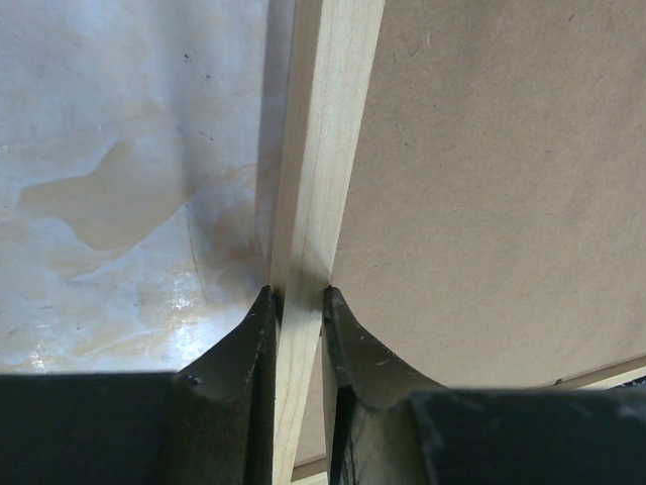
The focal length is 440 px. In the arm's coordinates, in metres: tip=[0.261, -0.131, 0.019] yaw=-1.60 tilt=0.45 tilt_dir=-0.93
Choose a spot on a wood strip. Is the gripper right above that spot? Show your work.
Wood strip: pixel (337, 24)
Going straight down, the gripper lands at: (302, 299)
Gap right in the image ≈ 0.007 m
Gap up in the image ≈ 0.085 m
Image right, in the arm's axes = (cos(yaw), sin(yaw)) = (cos(-1.60), sin(-1.60)) = (-0.029, -1.000)
Image up, in the arm's axes = (-sin(yaw), cos(yaw)) = (1.000, -0.029)
Move = gap right × image right + gap up × image up = 0.007 × (-0.029, -1.000) + 0.085 × (1.000, -0.029) = (0.085, -0.009) m
Goal = tip + move = (0.261, -0.131) + (0.085, -0.009) = (0.346, -0.140) m
Length of the move = √(0.085² + (-0.009)²) = 0.085 m
Lined up (within 0.02 m)? 0.085 ≥ 0.02, so no
